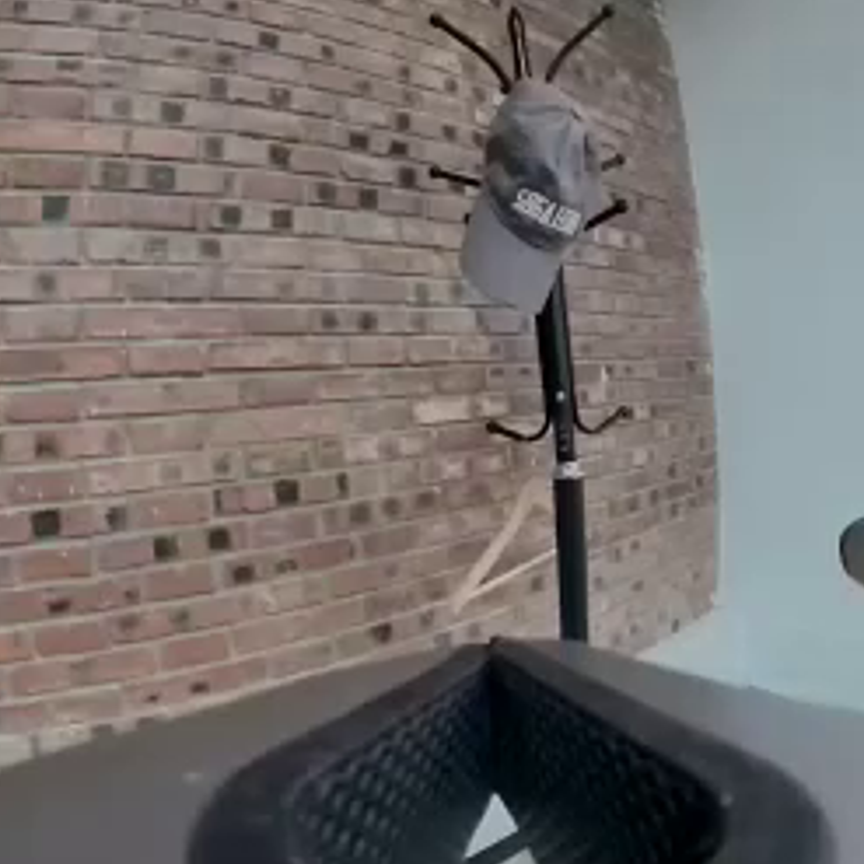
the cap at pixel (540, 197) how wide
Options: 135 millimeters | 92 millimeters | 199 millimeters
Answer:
135 millimeters
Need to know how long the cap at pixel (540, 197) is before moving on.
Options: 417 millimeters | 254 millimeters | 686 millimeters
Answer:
254 millimeters
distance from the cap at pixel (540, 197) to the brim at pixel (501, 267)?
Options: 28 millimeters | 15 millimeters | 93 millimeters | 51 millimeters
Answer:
93 millimeters
